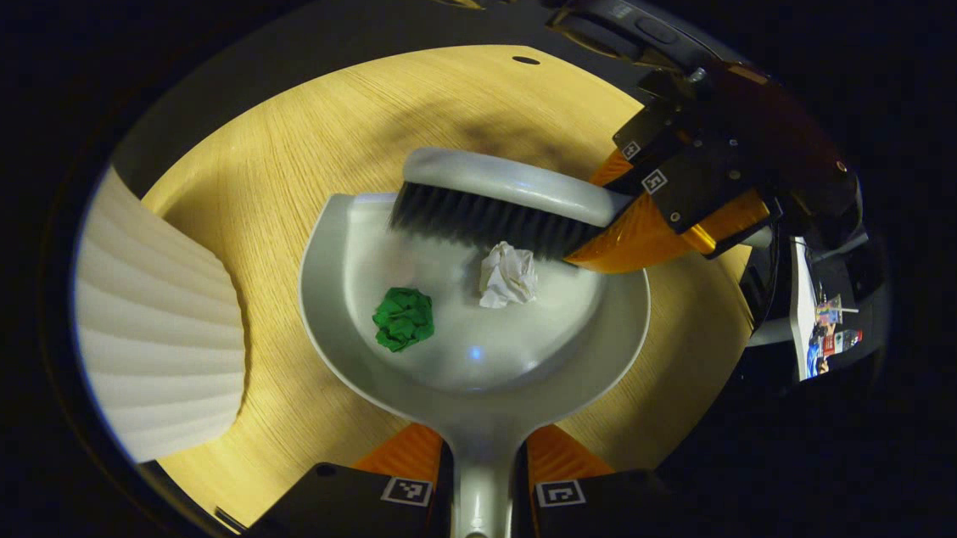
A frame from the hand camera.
**What's the depth of the white crumpled paper in this frame? Use m.**
0.158 meters or so.

**Which of the two, the wooden desktop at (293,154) or the grey dustpan, is further from the camera?**
The wooden desktop sits farther back.

**Grasp planning: width of the white crumpled paper? Use m.**
Best guess: 0.033 meters.

**Estimate the camera's range to the green paper ball. Use m.**
About 0.149 meters from the camera.

**Grasp planning: width of the green paper ball? Use m.**
It's about 0.036 meters across.

